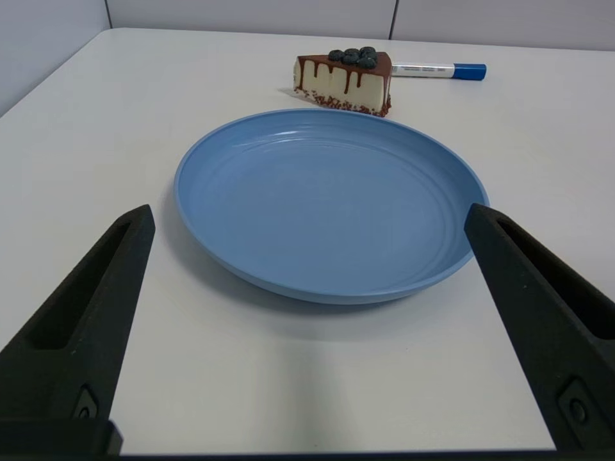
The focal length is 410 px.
[INFO] pixel of the blue plate: (329,198)
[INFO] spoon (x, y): Spoon not found.
